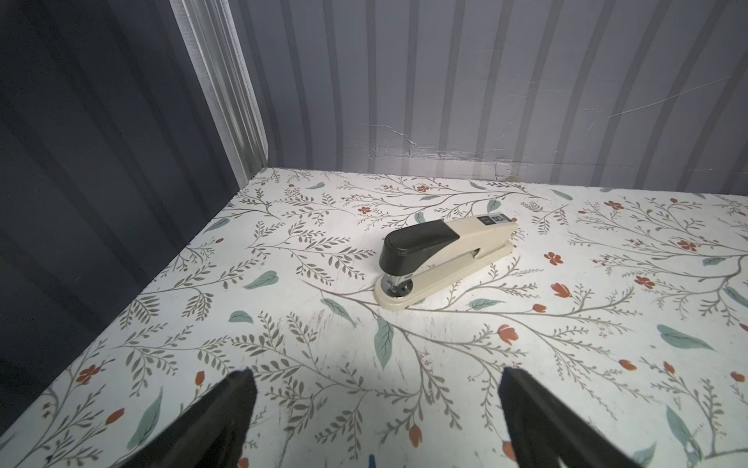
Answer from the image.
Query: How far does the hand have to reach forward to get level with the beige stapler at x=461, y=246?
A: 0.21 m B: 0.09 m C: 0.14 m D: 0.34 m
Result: C
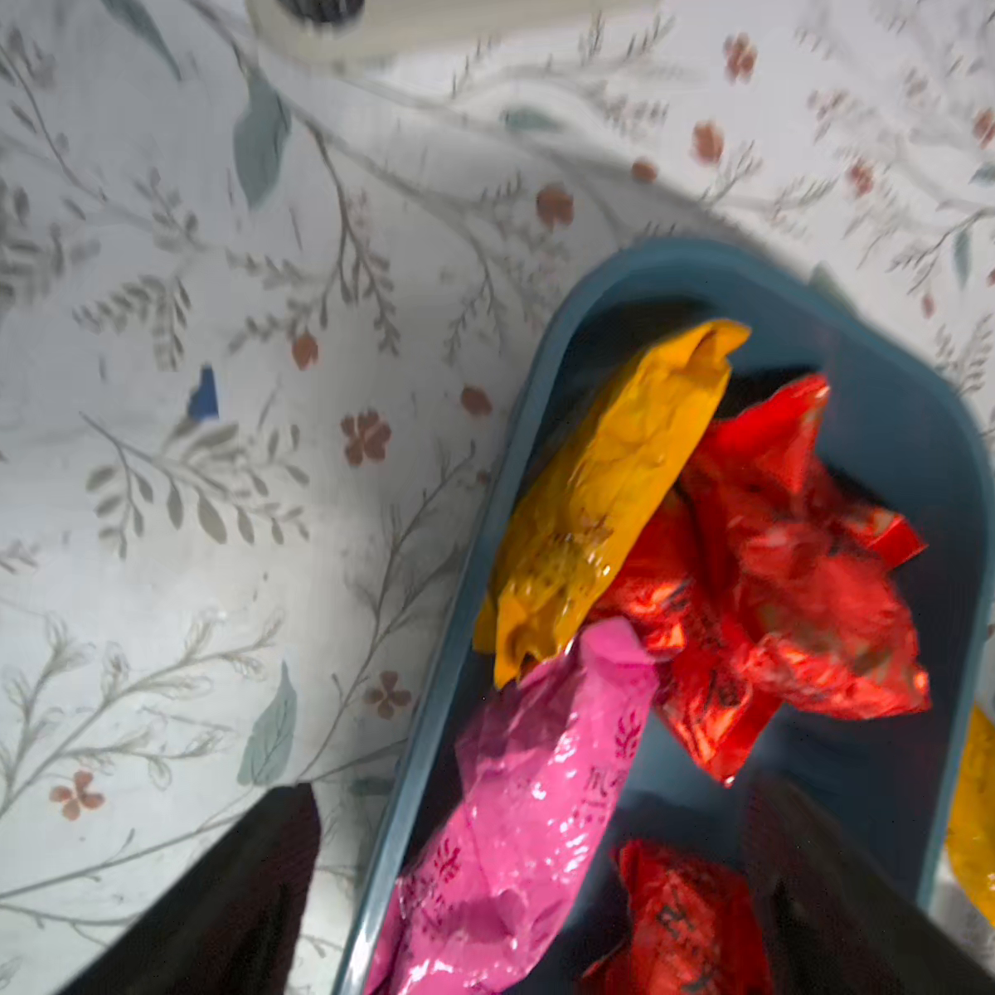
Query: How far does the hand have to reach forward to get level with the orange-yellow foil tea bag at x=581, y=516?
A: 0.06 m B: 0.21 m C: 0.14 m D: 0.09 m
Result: A
